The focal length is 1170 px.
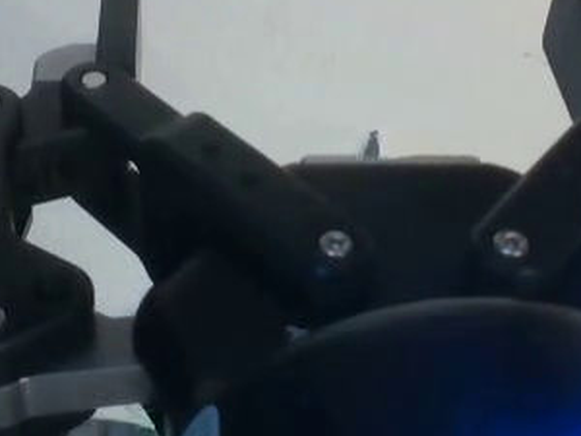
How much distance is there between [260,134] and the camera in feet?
2.351

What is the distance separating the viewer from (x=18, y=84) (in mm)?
675

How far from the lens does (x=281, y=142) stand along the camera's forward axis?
0.724 meters

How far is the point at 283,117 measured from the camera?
0.709 m

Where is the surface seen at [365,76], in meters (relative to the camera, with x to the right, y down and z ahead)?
(0.044, -0.083, 0.692)

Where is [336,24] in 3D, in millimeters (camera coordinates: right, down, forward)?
(26, -109, 662)

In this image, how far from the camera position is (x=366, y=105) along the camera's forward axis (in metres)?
0.708

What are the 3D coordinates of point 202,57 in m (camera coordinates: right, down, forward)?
(-0.050, -0.093, 0.671)

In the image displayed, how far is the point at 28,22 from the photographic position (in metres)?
0.643

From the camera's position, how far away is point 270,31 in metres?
0.662

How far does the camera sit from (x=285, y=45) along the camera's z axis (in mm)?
671

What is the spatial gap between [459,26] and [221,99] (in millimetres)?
144

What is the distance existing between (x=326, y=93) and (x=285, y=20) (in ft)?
0.200

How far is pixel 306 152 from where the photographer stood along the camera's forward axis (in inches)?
28.80
